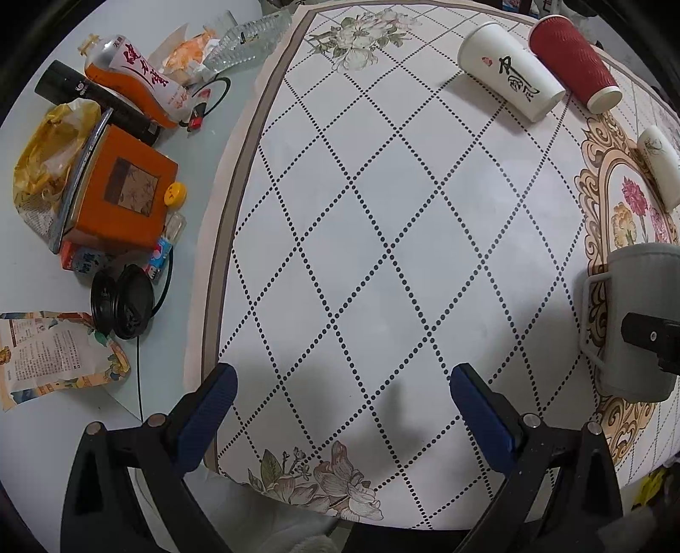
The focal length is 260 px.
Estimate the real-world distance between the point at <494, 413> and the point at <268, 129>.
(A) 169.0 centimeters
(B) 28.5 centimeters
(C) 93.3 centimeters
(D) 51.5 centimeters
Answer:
(B) 28.5 centimeters
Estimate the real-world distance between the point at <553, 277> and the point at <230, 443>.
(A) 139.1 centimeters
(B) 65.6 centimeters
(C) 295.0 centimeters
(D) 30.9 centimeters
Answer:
(D) 30.9 centimeters
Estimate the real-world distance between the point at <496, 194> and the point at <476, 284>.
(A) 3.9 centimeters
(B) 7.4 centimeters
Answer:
(B) 7.4 centimeters
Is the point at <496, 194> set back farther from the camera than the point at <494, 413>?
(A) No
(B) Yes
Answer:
(B) Yes
